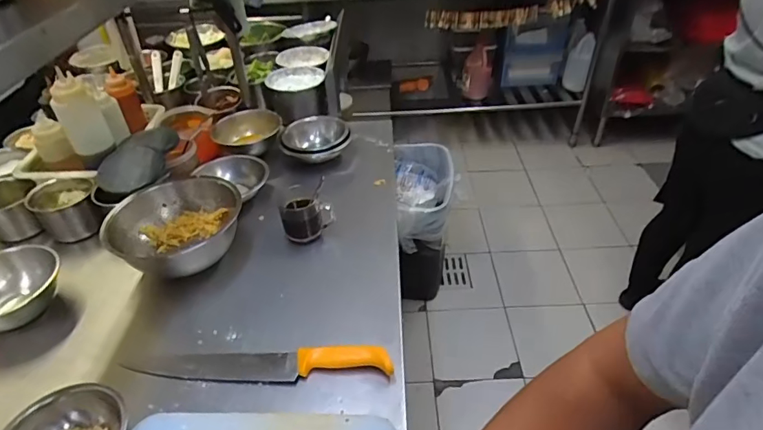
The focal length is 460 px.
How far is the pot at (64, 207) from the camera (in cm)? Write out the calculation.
Edges: (29, 210), (103, 211)
True span across the line of sight: about 15.6 cm
Span in pixels = sqrt((103 - 29)^2 + (211 - 210)^2) = 74 px
Distance = focal length * true span / span in pixels = 460 * 15.6 / 74 = 97.0 cm
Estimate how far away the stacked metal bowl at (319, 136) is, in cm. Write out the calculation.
Edges: (278, 144), (351, 134)
True span across the line of sight: about 18.0 cm
Span in pixels = sqrt((351 - 278)^2 + (144 - 134)^2) = 74 px
Distance = focal length * true span / span in pixels = 460 * 18.0 / 74 = 111.9 cm
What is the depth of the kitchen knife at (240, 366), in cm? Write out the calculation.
Edges: (125, 368), (388, 354)
True span across the line of sight: about 38.7 cm
Span in pixels = sqrt((388 - 125)^2 + (368 - 354)^2) = 263 px
Distance = focal length * true span / span in pixels = 460 * 38.7 / 263 = 67.7 cm
